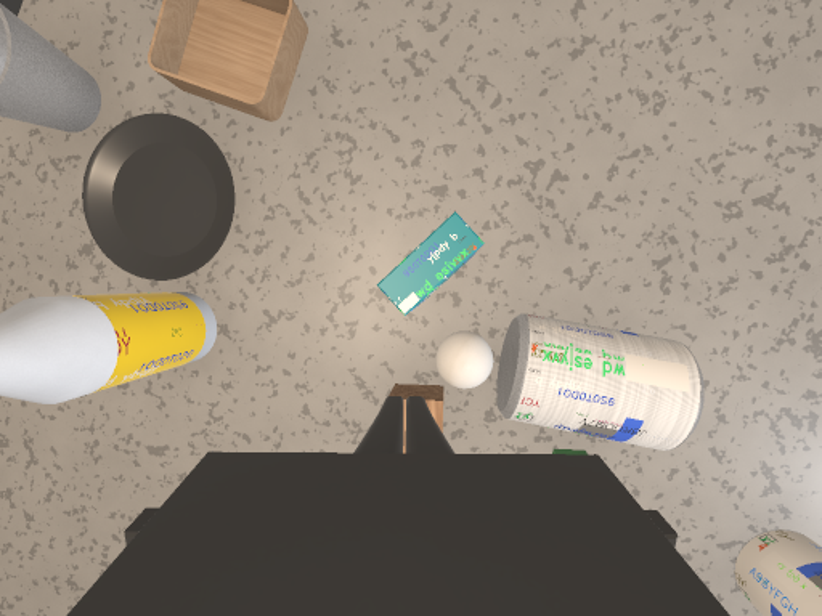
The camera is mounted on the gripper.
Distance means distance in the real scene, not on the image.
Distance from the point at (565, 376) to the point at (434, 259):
11.7 centimeters
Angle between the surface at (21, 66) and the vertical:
9°
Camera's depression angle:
83°
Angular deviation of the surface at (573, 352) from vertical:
56°
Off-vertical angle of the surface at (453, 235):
90°
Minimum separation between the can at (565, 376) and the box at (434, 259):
5.2 centimeters
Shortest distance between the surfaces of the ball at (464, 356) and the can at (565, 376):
0.7 centimeters
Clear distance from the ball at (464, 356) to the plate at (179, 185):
19.3 centimeters
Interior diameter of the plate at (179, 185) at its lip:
13.2 centimeters
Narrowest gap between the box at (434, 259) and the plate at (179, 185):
15.0 centimeters
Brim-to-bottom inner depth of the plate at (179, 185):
0.7 centimeters
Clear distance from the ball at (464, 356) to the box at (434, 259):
3.2 centimeters
